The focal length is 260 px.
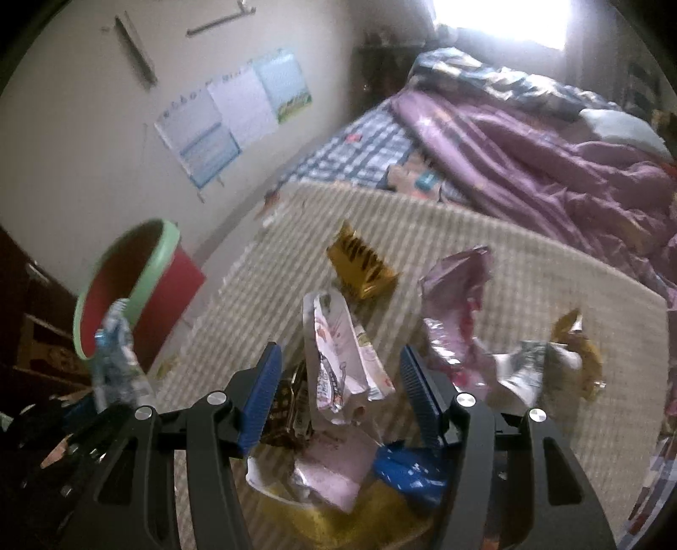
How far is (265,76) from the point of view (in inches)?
50.61

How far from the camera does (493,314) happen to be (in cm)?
17.9

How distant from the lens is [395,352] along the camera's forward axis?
18.6 centimetres

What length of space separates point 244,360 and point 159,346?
140 millimetres

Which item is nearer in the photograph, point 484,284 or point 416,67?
point 484,284

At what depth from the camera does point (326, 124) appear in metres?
1.93

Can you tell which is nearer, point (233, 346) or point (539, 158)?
point (233, 346)

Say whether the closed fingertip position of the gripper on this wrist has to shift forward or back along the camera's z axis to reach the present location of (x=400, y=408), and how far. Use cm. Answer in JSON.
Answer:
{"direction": "forward", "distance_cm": 3.4}

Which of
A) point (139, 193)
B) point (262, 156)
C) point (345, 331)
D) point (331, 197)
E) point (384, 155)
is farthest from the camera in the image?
point (262, 156)

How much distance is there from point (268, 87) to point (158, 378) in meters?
1.87

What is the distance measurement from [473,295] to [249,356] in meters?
0.19

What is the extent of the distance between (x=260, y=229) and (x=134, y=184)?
4.301ft

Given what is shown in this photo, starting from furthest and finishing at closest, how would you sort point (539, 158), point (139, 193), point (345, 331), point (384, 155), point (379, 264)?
point (139, 193), point (384, 155), point (539, 158), point (379, 264), point (345, 331)

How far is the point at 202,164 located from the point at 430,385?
5.469 feet

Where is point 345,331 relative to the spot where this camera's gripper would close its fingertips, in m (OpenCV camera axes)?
(0.002, -0.009, 0.026)

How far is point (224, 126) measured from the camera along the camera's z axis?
4.194 feet

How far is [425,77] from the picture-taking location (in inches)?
40.32

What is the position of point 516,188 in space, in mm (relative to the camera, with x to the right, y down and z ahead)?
(521, -286, 597)

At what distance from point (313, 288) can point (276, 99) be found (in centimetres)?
183.9

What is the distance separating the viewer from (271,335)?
0.721 ft

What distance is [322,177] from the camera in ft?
2.84

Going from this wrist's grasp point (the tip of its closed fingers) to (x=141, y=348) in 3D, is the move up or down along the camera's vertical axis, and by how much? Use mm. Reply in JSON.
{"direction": "down", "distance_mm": 36}

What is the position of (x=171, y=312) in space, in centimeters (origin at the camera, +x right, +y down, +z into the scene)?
(-19.8, 3.1, 26.0)

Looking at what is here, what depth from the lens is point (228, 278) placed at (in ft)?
0.88

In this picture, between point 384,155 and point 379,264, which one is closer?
point 379,264

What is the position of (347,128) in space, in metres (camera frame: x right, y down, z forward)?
(0.037, -0.731, 1.058)

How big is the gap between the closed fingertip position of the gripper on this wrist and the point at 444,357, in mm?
63
